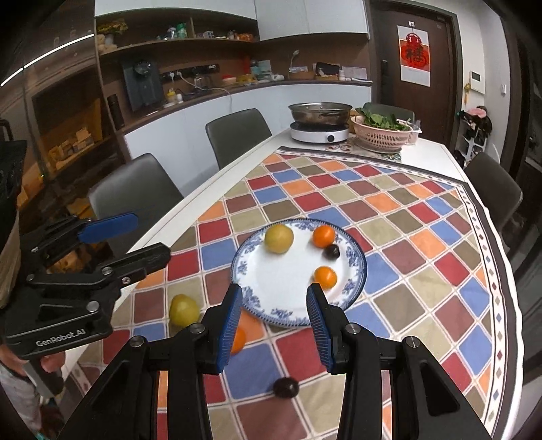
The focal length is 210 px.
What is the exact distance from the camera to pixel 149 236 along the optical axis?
44.8 cm

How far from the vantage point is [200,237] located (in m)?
0.421

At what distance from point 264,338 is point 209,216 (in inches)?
12.37

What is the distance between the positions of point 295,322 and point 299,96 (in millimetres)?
1974

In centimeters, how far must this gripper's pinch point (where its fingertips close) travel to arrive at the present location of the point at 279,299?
17.0

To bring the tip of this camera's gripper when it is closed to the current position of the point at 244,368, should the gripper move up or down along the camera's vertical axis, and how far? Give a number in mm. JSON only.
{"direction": "down", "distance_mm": 133}

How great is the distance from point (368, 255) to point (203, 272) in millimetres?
287

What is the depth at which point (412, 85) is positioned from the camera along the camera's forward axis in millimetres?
1357

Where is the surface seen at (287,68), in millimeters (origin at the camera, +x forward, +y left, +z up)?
(1678, -134, 1712)

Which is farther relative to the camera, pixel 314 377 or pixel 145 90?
pixel 145 90

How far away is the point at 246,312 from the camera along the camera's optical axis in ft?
0.927

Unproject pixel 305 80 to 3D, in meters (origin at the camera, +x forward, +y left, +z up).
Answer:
(1.511, -0.286, 1.389)

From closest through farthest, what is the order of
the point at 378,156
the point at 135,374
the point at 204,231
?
the point at 135,374 → the point at 204,231 → the point at 378,156

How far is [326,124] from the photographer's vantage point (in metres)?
0.690

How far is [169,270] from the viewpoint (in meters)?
0.359

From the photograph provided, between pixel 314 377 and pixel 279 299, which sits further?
pixel 279 299

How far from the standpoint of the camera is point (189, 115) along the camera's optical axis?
38.26 inches

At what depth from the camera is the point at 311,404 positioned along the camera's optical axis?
177 millimetres

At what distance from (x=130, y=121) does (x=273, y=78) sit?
56.47 inches

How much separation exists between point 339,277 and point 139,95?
57.97 inches

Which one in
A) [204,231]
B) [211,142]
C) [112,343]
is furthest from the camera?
[211,142]

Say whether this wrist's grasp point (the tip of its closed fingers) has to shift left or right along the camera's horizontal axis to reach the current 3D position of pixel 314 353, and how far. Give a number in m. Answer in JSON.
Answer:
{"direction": "right", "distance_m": 0.050}

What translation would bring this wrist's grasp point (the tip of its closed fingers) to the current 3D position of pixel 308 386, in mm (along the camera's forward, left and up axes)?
(66, -39, -144)

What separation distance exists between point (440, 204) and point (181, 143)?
3.868 ft

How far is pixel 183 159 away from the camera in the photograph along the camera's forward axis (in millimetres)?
1039

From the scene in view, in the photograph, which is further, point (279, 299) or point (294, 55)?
point (294, 55)

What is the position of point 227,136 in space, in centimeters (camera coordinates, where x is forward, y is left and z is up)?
(85.6, 20.9, 43.6)
